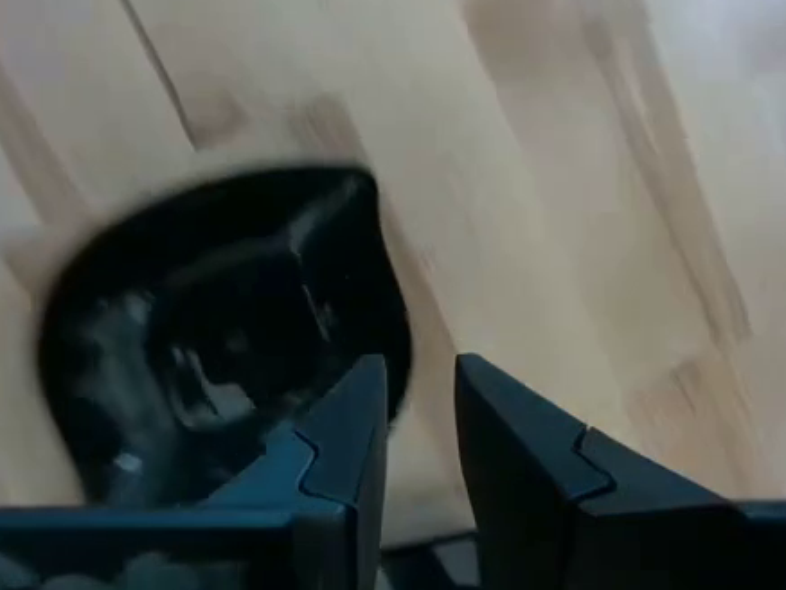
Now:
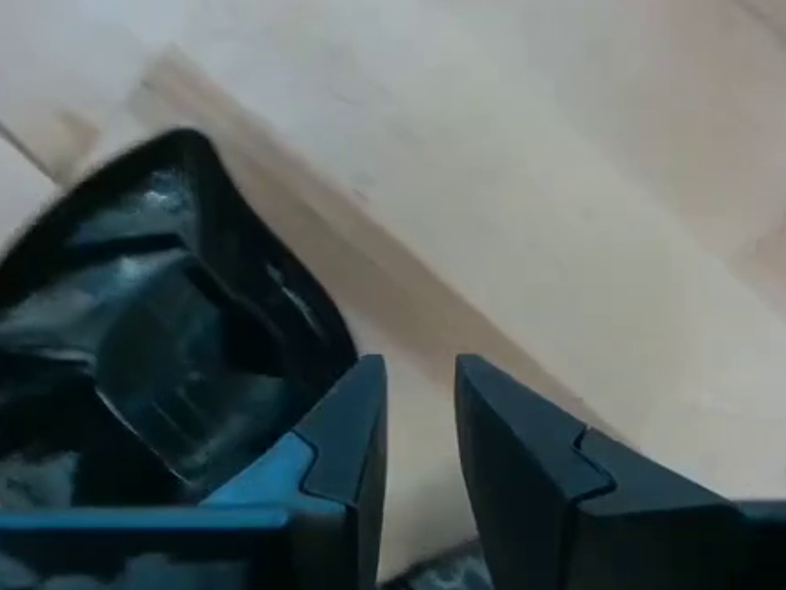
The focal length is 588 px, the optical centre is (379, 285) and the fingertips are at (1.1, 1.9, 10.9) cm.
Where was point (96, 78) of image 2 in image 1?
[263, 83]
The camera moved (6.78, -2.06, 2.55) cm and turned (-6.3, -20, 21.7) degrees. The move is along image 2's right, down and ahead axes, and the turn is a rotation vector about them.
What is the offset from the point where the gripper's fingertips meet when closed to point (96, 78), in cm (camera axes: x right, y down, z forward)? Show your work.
Match in image 1: (263, 83)
Lens distortion: small
Without the rotation = (263, 83) rotated by (6.3, 20, -21.7) degrees = (385, 36)
Parallax in x = 385 − 96 = 289 px
Pixels from centre = 385 − 379 = 6 px
Depth = (focal length × move right − pixels from centre × move ahead) / parallax = (588 × 6.78 − 6 × 2.55) / 289 = (3986.64 − 15.3) / 289 = 3971.34 / 289 = 13.7 cm
Right of the camera = (x − centre x) × depth / focal length = (96 − 379) × 13.7 / 588 = -6.6 cm
Down from the camera = (y − centre y) × depth / focal length = (78 − 285) × 13.7 / 588 = -4.8 cm
From the fingertips = (right, down, depth) − fingertips = (-6.6, -4.8, 13.7) − (1.1, 1.9, 10.9) = (-7.7, -6.7, 2.8) cm
Would closing now pinch that exact spot? no
